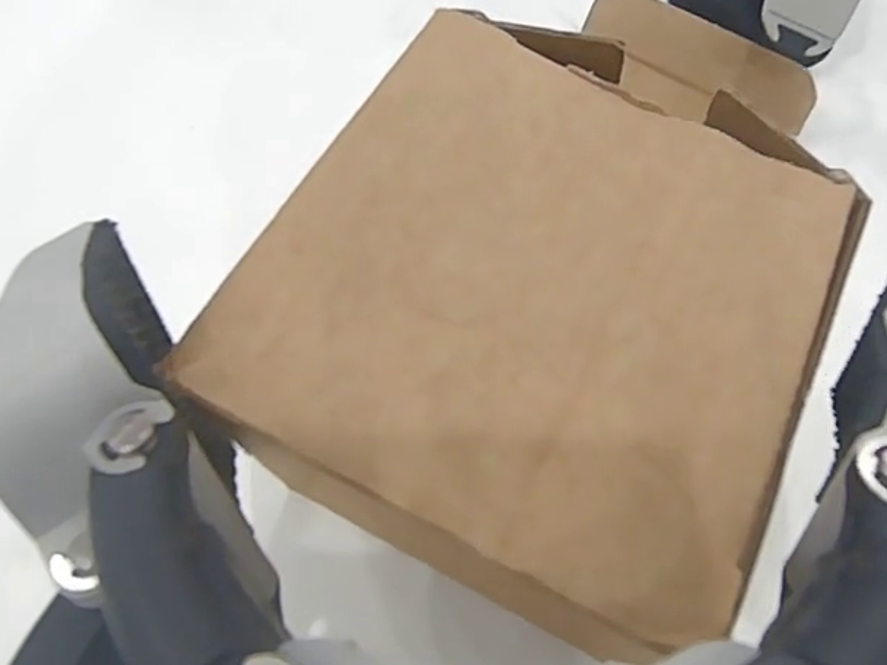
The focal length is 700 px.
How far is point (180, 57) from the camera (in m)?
0.220
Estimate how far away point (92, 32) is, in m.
0.222
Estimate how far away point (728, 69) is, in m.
0.205
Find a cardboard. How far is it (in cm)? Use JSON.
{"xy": [533, 321], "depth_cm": 10.0}
